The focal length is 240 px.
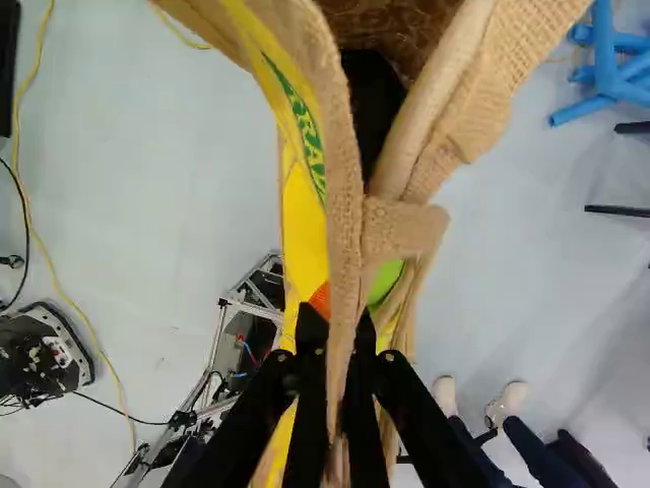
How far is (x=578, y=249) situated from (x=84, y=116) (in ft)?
7.781

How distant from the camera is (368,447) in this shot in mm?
86

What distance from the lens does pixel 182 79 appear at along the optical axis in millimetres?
1002

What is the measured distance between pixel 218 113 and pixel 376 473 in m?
1.275

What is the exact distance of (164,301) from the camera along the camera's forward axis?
127.8 centimetres

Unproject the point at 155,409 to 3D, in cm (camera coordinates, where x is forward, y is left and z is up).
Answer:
(148.0, 110.4, -96.4)

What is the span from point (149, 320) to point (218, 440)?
1582 mm

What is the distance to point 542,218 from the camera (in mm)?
1122

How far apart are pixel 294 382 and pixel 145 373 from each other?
179.7 cm

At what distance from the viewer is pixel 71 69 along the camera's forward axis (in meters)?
0.983

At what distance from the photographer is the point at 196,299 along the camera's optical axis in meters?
1.271

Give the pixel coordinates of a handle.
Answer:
[431,117]

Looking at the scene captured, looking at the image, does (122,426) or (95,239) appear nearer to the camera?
(95,239)

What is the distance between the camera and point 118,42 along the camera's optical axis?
0.959 m

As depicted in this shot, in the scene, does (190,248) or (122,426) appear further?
(122,426)

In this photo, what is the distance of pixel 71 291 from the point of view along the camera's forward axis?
127.3cm

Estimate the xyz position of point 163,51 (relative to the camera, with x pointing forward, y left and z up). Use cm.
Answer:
(97.2, 70.4, 83.1)

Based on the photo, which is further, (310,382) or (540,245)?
(540,245)
